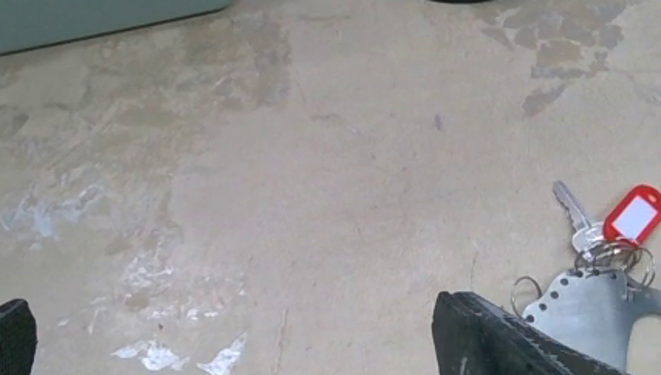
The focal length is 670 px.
camera to point (595, 169) distance pls
Use millimeters. Leave out the unit. -> 400
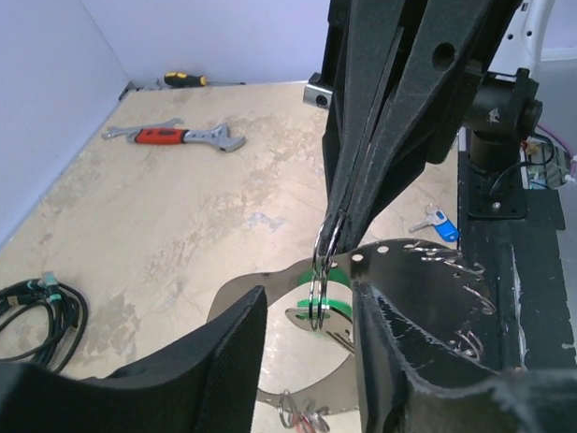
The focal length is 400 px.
camera to point (401, 226) distance pls
Use millimeters. Leave out the unit. -> 515
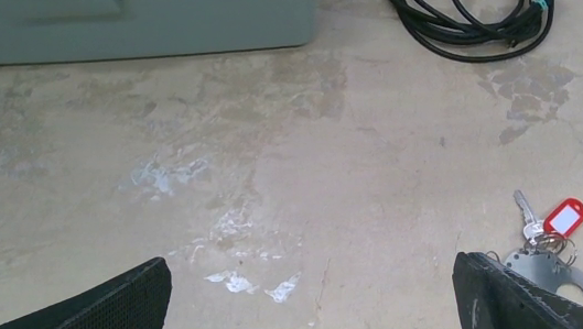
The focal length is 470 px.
camera to point (568, 50) distance pls
Use millimeters. Leave out the unit. -> 454
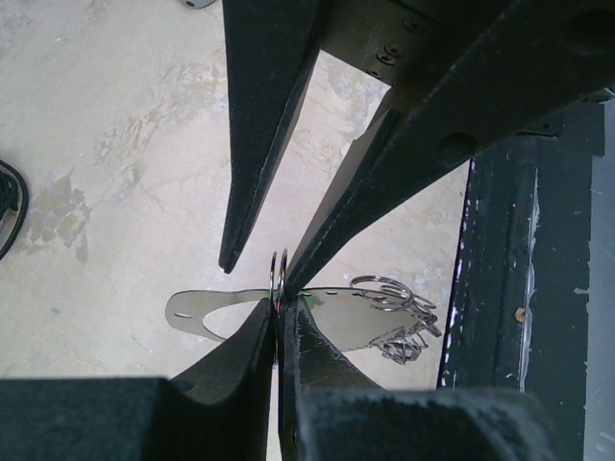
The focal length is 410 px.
camera to point (439, 324) distance pls
Use millimeters. Leave out the unit. -> 368
